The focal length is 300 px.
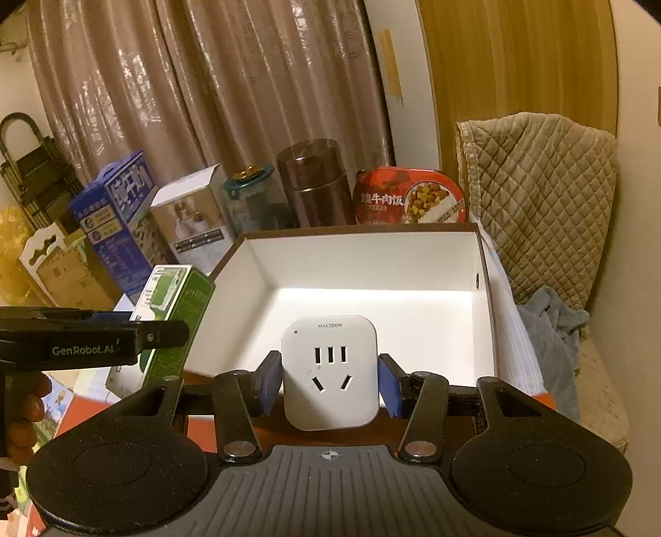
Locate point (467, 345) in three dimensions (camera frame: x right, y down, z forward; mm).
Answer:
(173, 75, 359)

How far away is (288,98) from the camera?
1183mm

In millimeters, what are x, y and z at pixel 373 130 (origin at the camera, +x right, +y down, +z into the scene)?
(199, -719, 1295)

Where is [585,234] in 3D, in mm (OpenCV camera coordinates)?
(599, -121, 534)

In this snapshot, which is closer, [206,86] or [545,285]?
[545,285]

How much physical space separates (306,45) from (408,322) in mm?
1210

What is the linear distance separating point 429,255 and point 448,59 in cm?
38.0

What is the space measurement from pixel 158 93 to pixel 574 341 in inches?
73.89

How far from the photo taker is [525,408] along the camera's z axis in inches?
2.65

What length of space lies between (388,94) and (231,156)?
802 mm

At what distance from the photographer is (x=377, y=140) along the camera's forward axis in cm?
131.6

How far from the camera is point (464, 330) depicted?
1.235ft

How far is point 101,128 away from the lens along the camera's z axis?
1.189 m

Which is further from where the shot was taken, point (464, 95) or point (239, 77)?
point (239, 77)

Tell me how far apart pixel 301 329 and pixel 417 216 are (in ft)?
1.412

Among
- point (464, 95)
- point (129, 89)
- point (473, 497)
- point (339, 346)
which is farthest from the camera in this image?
point (129, 89)

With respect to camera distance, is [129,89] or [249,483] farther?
[129,89]

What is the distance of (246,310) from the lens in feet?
1.564

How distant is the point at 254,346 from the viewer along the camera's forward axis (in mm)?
445

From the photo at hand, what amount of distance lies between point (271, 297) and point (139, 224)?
0.983 feet

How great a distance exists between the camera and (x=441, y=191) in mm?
465

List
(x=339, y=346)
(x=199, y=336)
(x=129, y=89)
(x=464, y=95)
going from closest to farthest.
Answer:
(x=339, y=346) < (x=199, y=336) < (x=464, y=95) < (x=129, y=89)

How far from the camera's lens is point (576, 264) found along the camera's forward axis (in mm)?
585
